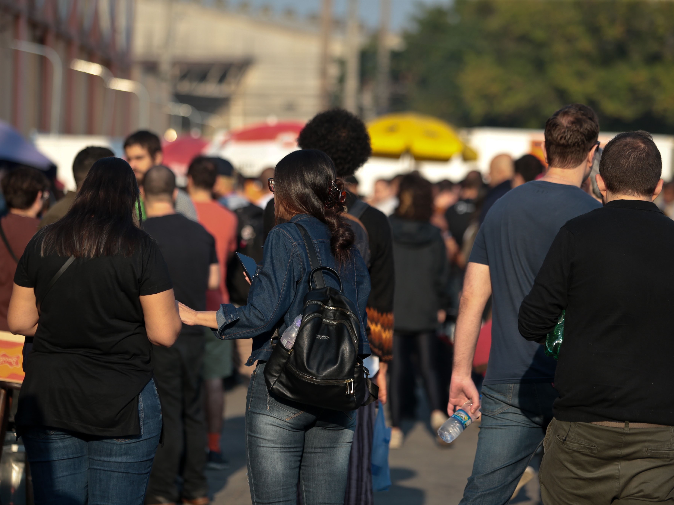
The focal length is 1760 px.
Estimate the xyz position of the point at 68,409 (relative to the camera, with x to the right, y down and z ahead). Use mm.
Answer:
(-1027, 601, 6742)

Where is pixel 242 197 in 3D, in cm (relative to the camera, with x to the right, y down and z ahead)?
(-98, -57, 1821)

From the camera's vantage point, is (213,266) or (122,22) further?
(122,22)

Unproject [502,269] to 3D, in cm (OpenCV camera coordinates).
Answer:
(70, 7, 748)

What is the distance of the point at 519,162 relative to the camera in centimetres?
1347

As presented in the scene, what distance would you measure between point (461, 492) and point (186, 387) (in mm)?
2083

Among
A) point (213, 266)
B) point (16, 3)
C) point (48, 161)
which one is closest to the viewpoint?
point (213, 266)

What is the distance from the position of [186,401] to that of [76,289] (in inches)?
191

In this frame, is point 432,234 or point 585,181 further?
point 432,234

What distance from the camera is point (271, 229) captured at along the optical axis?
281 inches

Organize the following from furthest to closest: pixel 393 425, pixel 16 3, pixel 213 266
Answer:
pixel 16 3, pixel 393 425, pixel 213 266

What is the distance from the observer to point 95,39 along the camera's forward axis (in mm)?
53687

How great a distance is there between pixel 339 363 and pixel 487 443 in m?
1.37

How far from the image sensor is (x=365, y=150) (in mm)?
9040

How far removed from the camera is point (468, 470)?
13.2 m

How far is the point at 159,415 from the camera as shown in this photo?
283 inches

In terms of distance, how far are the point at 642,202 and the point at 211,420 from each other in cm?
690

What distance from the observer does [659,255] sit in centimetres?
619

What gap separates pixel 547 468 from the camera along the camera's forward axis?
657cm

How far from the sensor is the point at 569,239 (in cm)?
637

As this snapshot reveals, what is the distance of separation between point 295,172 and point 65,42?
41602 mm

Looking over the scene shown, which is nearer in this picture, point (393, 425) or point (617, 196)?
point (617, 196)

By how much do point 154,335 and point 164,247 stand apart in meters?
4.00
